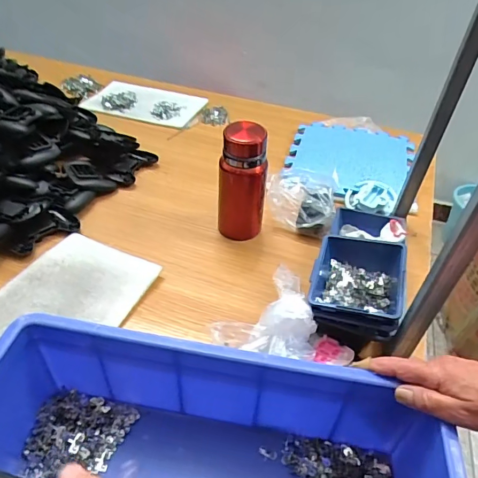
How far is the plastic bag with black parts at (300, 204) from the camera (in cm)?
88.0
